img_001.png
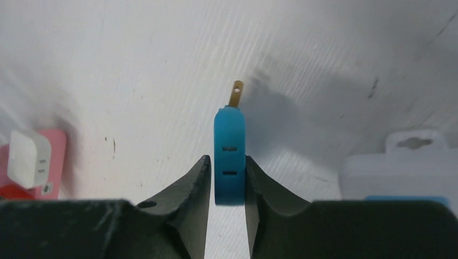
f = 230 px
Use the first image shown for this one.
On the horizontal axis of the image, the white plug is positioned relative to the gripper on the left.
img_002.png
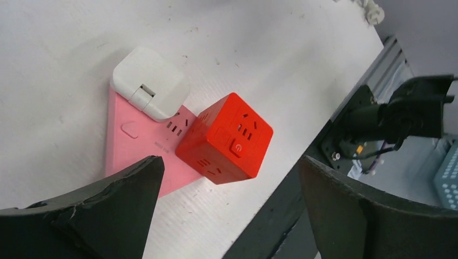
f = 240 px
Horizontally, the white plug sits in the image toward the left.
